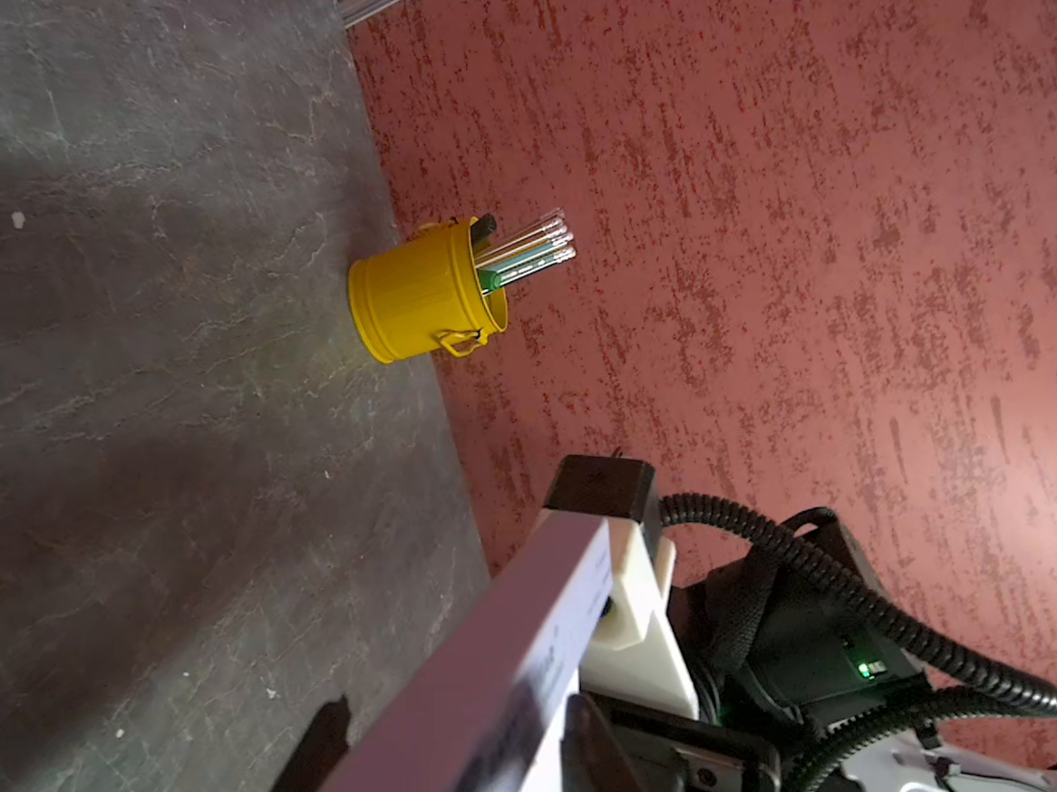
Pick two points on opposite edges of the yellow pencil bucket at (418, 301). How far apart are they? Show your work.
True size ≈ 11.4 cm
Edge pixels: (357, 329), (477, 279)
Size in pixels = √((477 − 357)² + (329 − 279)²) = 130 px
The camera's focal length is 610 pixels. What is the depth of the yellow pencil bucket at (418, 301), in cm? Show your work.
Distance from the camera = focal length × true size / size in pixels = 610 × 11.4 / 130 = 53.5 cm
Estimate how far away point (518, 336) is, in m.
0.724
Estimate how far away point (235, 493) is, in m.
0.338
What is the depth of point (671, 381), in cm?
68.1
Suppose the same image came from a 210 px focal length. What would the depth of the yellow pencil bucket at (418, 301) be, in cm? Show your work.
Distance from the camera = focal length × true size / size in pixels = 210 × 11.4 / 130 = 18.4 cm
